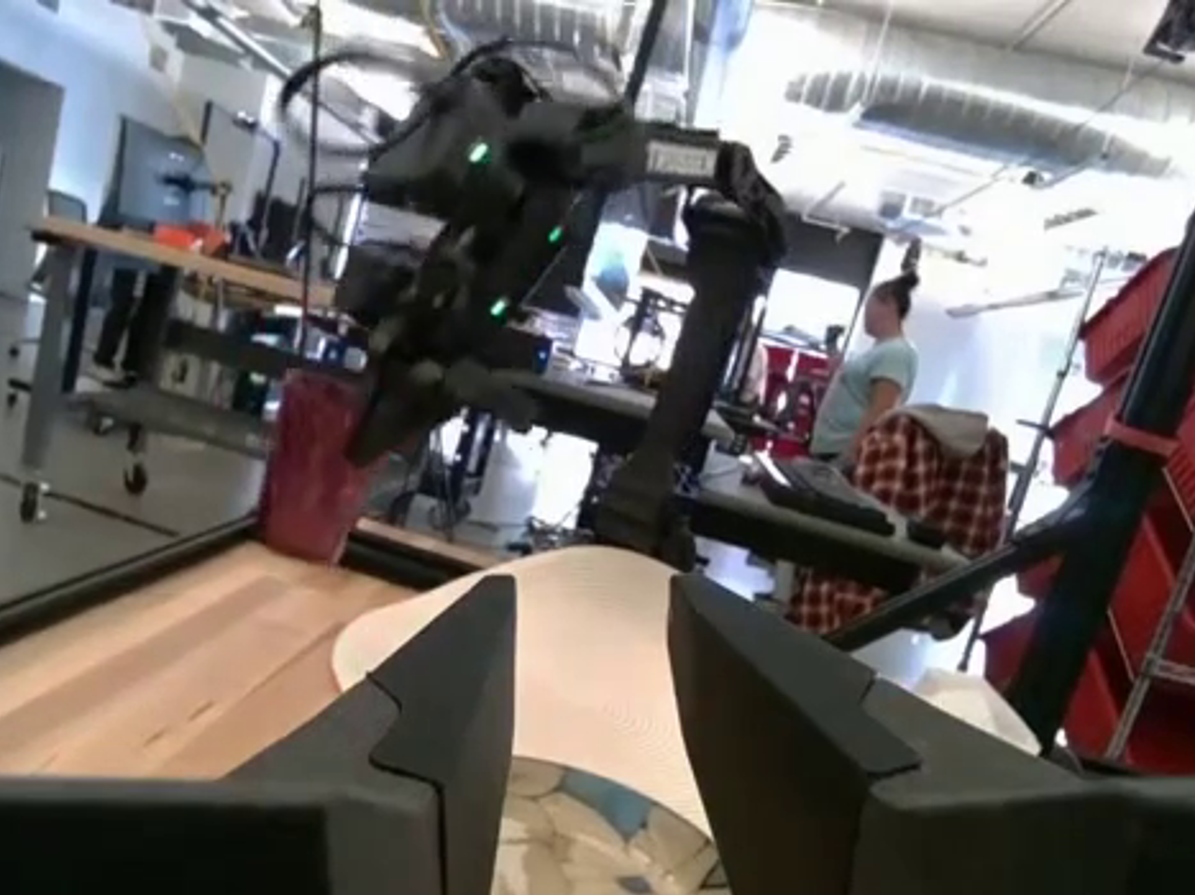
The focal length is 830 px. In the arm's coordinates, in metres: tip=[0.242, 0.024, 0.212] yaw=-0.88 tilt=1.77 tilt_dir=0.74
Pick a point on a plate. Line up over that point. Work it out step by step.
Plate: at (605, 857)
Spot straight below the gripper: below the image
Offset right in the image ≈ 0.084 m
Offset up in the image ≈ 0.272 m
Image right, in the arm's axes = (cos(yaw), sin(yaw)) = (cos(-0.88), sin(-0.88)) = (0.637, -0.771)
Image up, in the arm's axes = (-sin(yaw), cos(yaw)) = (0.771, 0.637)
Move = offset right · image right + offset up · image up = 0.084 · (0.637, -0.771) + 0.272 · (0.771, 0.637) = (0.263, 0.109) m
Target = tip + move = (0.242, 0.024) + (0.263, 0.109) = (0.505, 0.133) m
Distance to move = √(0.263² + 0.109²) = 0.285 m
Lined up before moving (within 0.02 m)? 0.285 ≥ 0.02, so no
